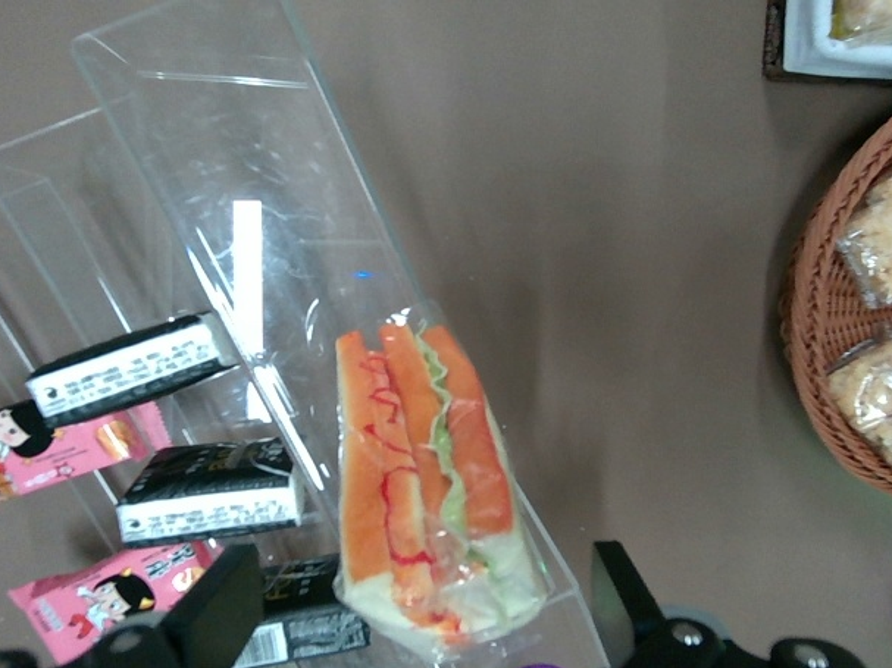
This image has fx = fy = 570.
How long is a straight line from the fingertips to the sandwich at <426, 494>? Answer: Roughly 0.015 meters.
